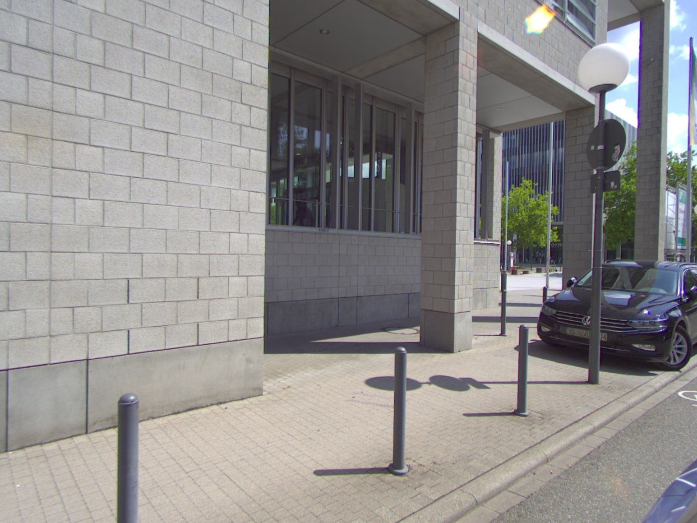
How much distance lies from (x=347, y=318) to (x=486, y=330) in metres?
2.68

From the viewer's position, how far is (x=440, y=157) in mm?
6920

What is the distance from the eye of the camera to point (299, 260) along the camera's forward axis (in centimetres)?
797

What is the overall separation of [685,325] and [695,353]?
46.3 inches

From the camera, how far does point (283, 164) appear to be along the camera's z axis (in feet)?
61.8

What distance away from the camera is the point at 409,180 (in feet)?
33.0

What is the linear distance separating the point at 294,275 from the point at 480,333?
11.6ft

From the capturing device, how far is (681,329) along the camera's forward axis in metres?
6.49

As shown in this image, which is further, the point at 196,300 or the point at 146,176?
the point at 196,300

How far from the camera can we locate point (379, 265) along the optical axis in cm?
937

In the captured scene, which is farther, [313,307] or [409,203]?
[409,203]

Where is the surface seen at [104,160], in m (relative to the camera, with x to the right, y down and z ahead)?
(-1.91, -0.76, 3.43)

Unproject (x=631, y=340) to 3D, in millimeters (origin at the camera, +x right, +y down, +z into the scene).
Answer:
(3816, 1018, 6222)

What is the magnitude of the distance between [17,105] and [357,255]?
255 inches

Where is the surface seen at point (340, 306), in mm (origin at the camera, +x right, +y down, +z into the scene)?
(-158, 825, 8602)

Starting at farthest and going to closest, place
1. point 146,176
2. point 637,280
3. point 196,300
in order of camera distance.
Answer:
point 637,280 → point 196,300 → point 146,176

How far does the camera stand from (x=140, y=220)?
3.62 m

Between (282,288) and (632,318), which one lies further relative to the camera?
(282,288)

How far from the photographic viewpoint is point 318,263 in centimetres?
828

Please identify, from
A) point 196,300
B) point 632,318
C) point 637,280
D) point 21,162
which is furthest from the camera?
point 637,280

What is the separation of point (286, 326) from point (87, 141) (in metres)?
4.94

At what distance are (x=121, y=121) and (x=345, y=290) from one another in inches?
225

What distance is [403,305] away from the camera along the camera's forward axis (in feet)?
32.4
